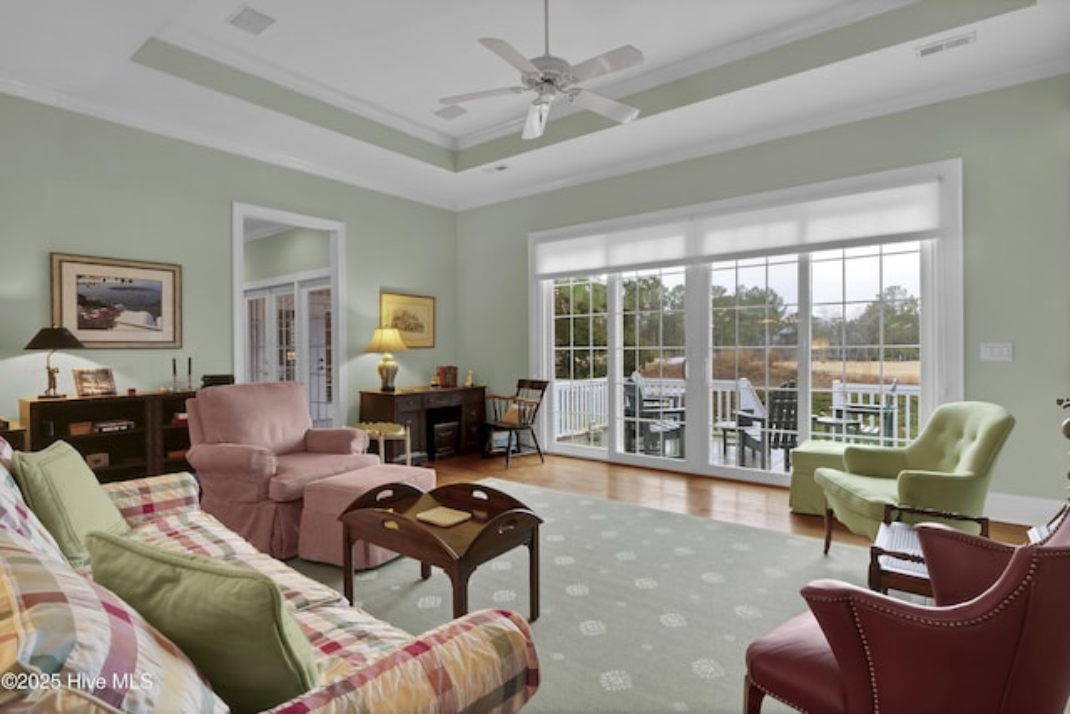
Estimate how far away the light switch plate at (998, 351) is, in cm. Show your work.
Endpoints: (979, 351), (1013, 351)
Physical span ≈ 23.2 cm
Span in the image = 1013 − 979 = 34 px
Focal length ≈ 560 px
Depth = focal length × physical span ÷ span in the image = 560 × 23.2 ÷ 34 = 382.1 cm
